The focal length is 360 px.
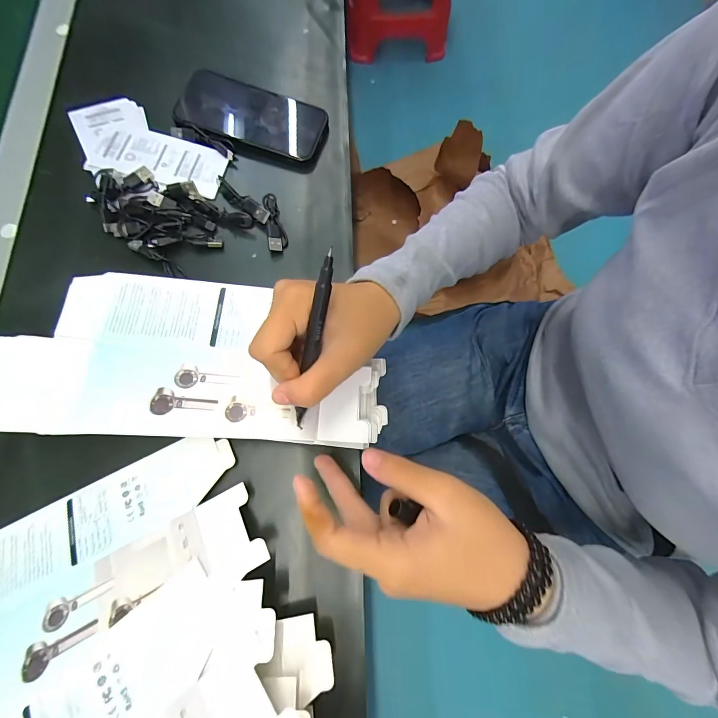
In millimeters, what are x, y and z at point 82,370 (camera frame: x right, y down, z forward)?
(-193, 8, 252)

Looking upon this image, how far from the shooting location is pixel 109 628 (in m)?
0.222

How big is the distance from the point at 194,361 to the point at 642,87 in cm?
33.4

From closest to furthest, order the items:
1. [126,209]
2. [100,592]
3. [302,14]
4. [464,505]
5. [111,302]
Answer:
[464,505], [100,592], [111,302], [126,209], [302,14]

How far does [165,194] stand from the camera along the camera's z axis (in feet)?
1.125

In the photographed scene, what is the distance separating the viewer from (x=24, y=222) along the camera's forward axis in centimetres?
33.9

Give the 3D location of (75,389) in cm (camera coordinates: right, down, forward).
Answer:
(-19.6, 2.1, 24.9)

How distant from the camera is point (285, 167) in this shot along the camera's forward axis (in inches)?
14.87

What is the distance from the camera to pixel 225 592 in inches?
8.95

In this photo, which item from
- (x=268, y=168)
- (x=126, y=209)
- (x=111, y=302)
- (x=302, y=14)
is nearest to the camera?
(x=111, y=302)

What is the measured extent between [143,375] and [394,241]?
113.3cm

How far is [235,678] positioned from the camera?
201 millimetres

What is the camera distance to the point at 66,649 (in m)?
0.218

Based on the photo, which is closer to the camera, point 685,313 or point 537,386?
point 685,313

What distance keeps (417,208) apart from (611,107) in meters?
1.013

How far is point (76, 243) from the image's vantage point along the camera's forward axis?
0.335m

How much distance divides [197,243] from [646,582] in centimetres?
44.4

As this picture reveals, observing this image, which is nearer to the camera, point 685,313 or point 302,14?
point 685,313

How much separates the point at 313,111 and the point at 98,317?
30.3 centimetres

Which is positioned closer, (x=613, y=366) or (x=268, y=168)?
(x=613, y=366)

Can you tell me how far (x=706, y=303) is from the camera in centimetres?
19.3

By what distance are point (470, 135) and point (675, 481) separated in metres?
1.024

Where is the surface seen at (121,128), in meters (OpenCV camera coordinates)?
(-0.240, -0.233, 0.365)
